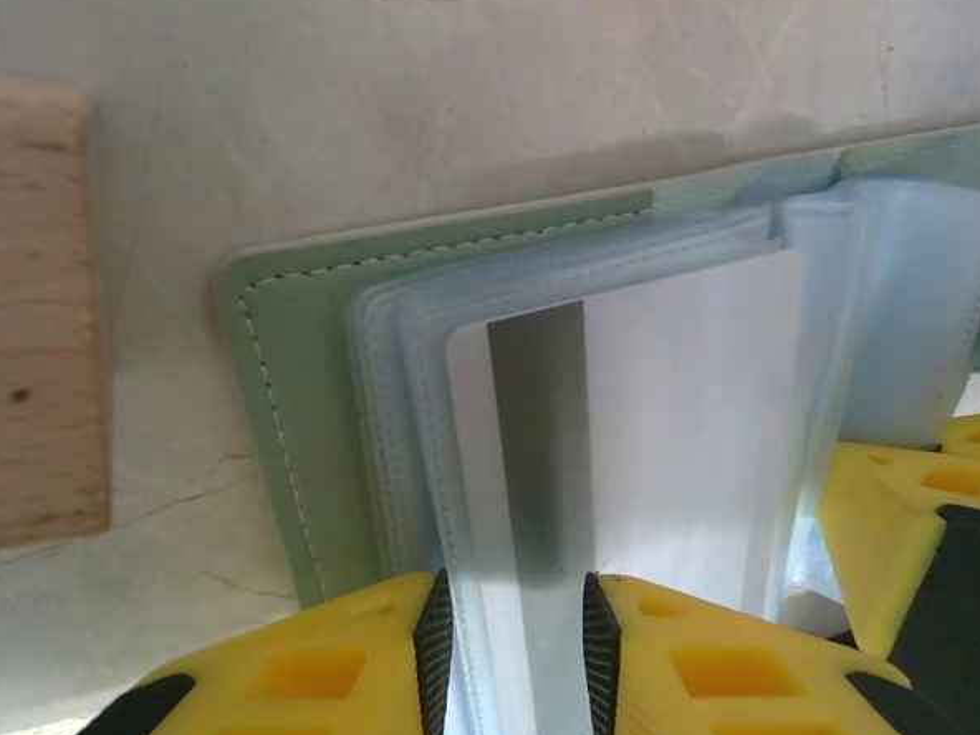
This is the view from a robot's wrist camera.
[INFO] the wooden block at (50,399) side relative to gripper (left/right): left
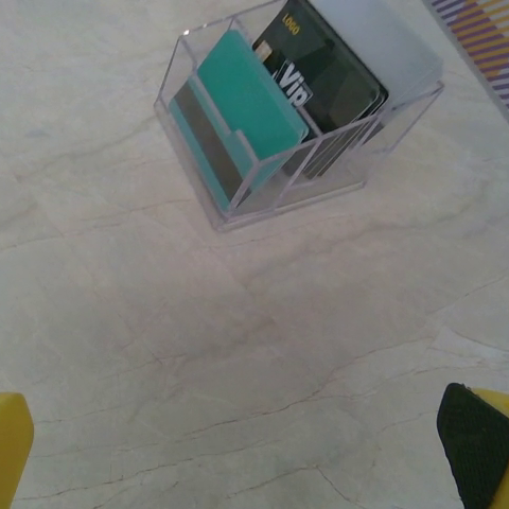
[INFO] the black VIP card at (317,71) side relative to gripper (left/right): right
